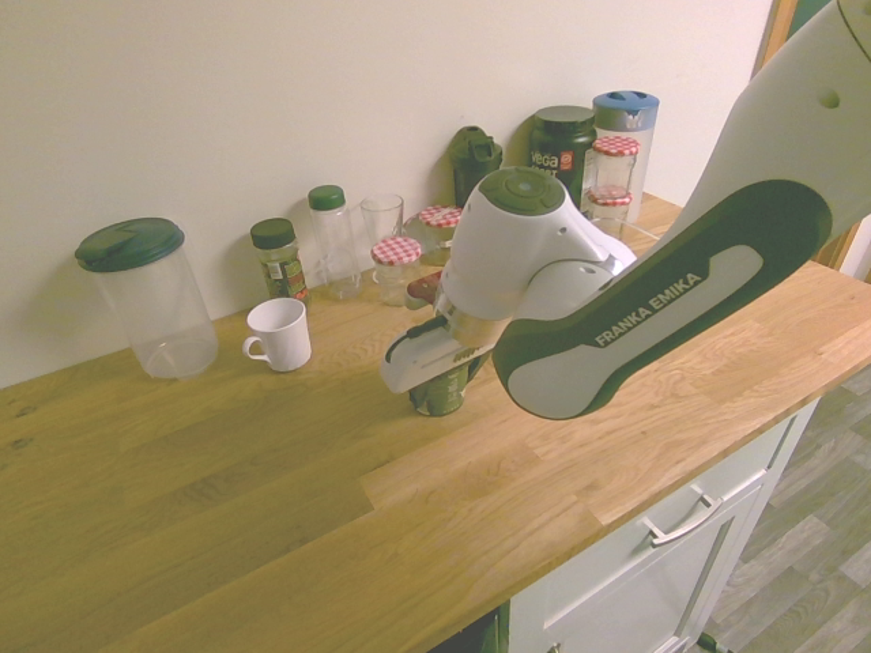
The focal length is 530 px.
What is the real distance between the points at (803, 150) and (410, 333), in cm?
34.5
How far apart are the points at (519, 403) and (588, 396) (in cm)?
5.9
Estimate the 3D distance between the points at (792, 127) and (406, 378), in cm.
39.2
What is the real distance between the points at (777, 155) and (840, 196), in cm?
3.9
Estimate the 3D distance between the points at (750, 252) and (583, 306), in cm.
11.0
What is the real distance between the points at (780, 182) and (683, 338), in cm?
10.8
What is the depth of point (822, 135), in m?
0.275
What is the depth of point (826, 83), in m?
0.272
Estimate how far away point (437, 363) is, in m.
0.585
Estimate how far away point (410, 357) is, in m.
0.539
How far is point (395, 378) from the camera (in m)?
0.567
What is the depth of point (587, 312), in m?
0.366
